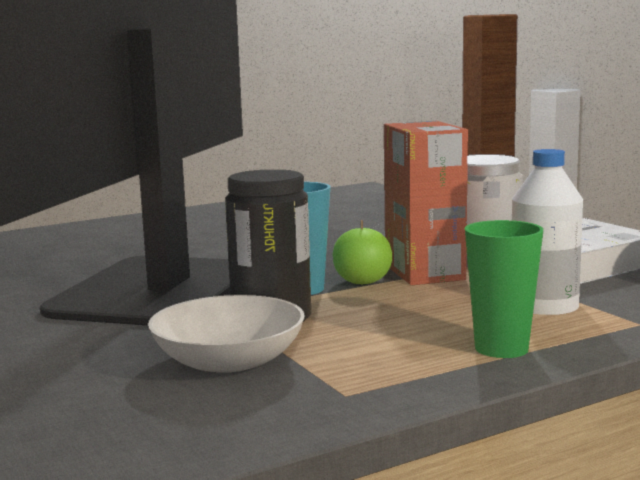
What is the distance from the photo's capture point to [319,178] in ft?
11.996

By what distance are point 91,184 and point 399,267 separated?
358 millimetres

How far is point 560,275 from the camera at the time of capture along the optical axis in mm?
889

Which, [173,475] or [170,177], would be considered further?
[170,177]

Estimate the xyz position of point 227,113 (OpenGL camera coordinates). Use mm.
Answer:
(-119, 162, -1189)

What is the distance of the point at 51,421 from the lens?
2.269 ft

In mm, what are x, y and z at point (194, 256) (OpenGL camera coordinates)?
(-157, -21, -1158)

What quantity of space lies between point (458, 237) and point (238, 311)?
281mm

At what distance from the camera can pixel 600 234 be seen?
3.488 feet

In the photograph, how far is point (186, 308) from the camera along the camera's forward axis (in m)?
0.841

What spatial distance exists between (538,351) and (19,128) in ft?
1.560

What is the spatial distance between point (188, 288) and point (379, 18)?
2.666 m

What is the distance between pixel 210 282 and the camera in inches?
39.61

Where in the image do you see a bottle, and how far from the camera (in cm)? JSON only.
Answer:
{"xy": [561, 233], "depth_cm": 87.9}

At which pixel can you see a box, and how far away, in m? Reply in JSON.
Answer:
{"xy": [426, 200], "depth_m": 0.988}

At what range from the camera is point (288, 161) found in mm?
3658

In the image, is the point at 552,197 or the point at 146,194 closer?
the point at 552,197

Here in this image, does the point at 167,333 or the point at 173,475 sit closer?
the point at 173,475

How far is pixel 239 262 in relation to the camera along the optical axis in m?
0.864
